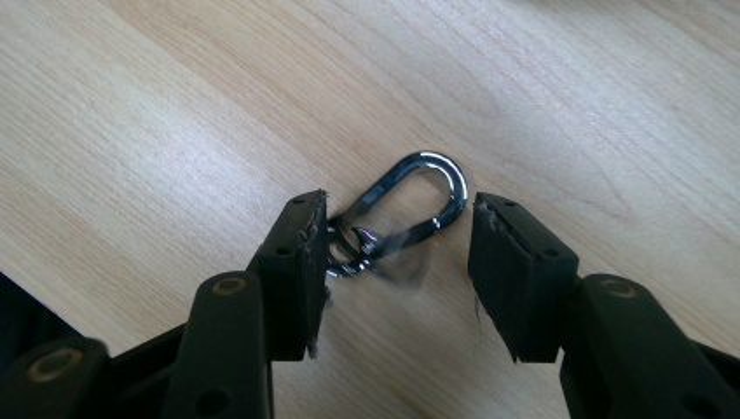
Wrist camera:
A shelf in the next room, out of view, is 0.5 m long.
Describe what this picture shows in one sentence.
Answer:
A shiny dark metal clip, shaped like a carabiner, lies on a light wood-grain surface between the two black jaws of a gripper.
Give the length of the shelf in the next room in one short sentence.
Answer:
The shelf in the next room is 0.5 m long.
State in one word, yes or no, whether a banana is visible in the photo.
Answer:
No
If you stretched a string from the clip at <411, 213> straight to the spot at <72, 297>, how long would it be?
Answer:
4in
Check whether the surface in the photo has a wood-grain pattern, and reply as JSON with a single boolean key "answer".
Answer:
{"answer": true}
